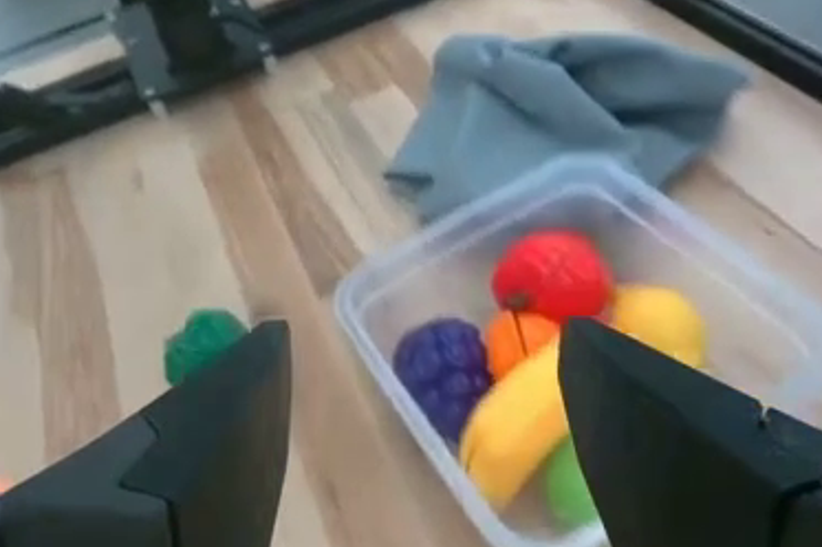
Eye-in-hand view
Question: What advance is still needed to bring the fingertips level with the banana? (Unit: cm) Just the number.
Answer: 15

Question: State the lateral offset of the banana with respect to the gripper tips. (Unit: cm) Just the number. Count left as positive.
Answer: -5

Question: I'd like to know the vertical offset, gripper frame, from my fingers' line to the banana. (Unit: cm) Just the number. Use signs: + is down.
Answer: 13

